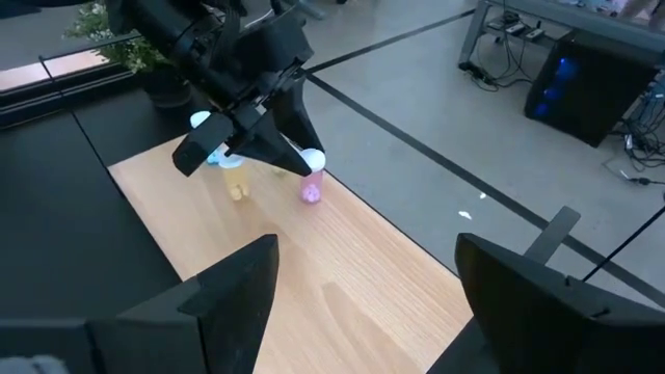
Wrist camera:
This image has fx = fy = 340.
Prompt: Does the yellow bottle located at (x=240, y=185) lie on the left-hand or right-hand side of the gripper?
Response: left

Prompt: How far to go forward till I'm level with the yellow bottle located at (x=240, y=185) in cm? Number only.
Response: 24.7

